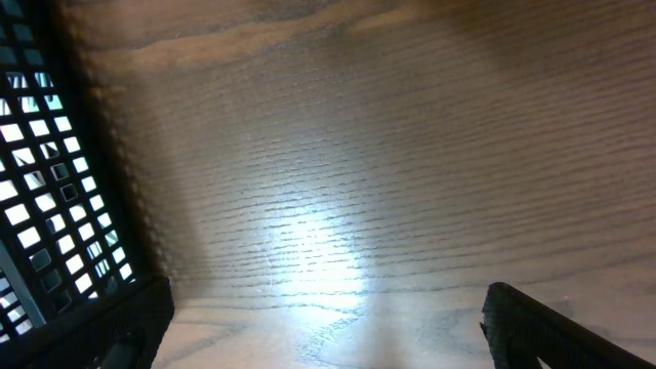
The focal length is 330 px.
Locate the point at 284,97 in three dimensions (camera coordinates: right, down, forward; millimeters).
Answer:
(-23, -49, 191)

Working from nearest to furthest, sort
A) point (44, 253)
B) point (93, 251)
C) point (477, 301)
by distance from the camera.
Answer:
point (44, 253) < point (93, 251) < point (477, 301)

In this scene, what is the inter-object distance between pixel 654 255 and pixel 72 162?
34.0cm

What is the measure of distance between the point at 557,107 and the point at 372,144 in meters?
0.097

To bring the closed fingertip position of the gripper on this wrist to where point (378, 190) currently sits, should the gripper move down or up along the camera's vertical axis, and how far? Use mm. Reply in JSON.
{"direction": "up", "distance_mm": 31}

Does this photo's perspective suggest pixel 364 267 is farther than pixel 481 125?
Yes

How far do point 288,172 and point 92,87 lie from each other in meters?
0.133

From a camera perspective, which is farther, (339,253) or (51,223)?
(339,253)

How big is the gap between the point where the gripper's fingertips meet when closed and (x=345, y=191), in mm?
114

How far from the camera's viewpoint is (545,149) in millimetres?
180

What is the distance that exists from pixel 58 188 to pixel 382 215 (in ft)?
0.602

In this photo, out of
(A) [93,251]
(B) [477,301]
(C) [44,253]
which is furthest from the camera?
(B) [477,301]

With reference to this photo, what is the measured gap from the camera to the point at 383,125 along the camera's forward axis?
188 millimetres

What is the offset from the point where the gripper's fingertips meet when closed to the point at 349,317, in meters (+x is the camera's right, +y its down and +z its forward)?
(0.017, 0.060, 0.139)

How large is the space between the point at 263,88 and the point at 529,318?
0.165 meters

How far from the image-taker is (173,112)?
0.203 meters

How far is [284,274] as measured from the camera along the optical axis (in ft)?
0.754

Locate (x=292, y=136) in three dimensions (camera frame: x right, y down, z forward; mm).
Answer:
(-19, -27, 198)

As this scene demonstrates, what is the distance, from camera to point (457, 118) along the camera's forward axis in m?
0.181

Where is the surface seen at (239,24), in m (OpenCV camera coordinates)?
(-0.047, -0.087, 0.181)

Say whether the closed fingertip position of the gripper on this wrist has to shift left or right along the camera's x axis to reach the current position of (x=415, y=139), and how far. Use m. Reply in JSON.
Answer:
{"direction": "right", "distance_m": 0.051}

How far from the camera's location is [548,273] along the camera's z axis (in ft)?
0.662

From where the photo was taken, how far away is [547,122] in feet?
0.574

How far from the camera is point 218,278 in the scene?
0.239 meters

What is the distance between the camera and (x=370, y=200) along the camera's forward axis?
0.203m

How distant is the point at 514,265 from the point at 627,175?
7.7 cm
